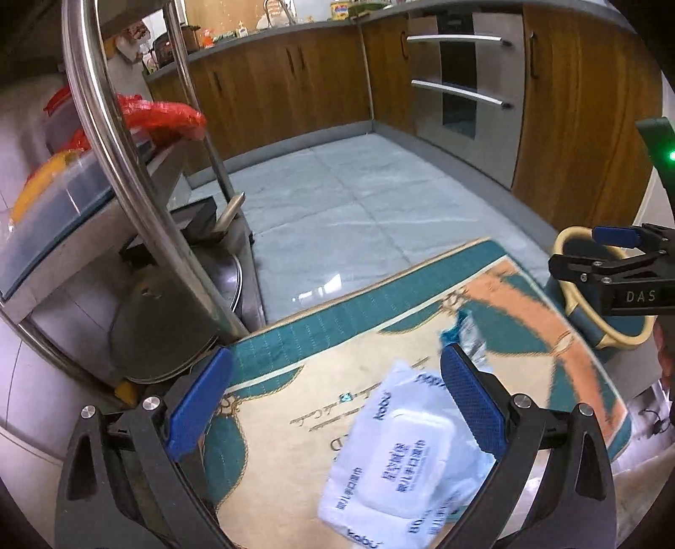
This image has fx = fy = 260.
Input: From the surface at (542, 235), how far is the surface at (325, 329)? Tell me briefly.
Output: It's about 75 cm.
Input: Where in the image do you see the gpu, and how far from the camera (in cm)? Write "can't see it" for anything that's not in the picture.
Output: can't see it
